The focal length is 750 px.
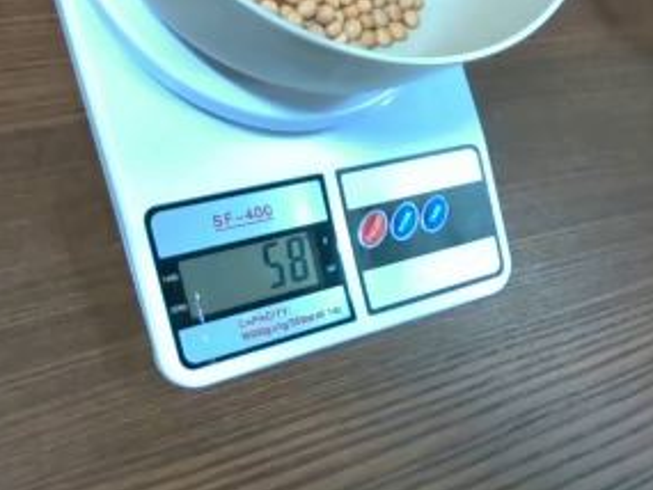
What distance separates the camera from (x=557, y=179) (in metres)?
0.349

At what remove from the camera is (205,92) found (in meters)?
0.249

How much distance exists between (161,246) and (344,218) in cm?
6.9

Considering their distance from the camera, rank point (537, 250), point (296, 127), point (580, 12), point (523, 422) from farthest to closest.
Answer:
point (580, 12) → point (537, 250) → point (523, 422) → point (296, 127)

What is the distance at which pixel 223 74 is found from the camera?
24.8 centimetres

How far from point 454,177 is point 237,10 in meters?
0.138

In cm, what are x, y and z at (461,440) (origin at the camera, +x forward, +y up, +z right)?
(30.0, -8.1, 5.6)

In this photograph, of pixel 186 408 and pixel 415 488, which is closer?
pixel 186 408

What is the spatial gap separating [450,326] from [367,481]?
7.3cm

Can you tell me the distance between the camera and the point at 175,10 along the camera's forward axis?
0.698 ft

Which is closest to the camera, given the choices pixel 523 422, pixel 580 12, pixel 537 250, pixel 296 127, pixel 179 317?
pixel 179 317

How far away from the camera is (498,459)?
305 millimetres

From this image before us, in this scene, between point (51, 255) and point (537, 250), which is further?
point (537, 250)

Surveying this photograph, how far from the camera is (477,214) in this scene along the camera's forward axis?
0.997 feet

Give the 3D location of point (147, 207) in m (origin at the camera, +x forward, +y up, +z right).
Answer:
(0.246, 0.012, -0.058)

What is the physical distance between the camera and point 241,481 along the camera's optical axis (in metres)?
0.261

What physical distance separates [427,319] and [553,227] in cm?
8.3

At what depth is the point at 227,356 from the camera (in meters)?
0.253

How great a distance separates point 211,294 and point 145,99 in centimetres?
6.8

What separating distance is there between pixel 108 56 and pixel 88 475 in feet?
0.453

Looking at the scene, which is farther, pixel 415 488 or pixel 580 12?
pixel 580 12

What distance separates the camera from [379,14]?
0.270 m

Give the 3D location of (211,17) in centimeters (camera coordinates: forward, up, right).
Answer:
(20.1, 6.0, -3.0)
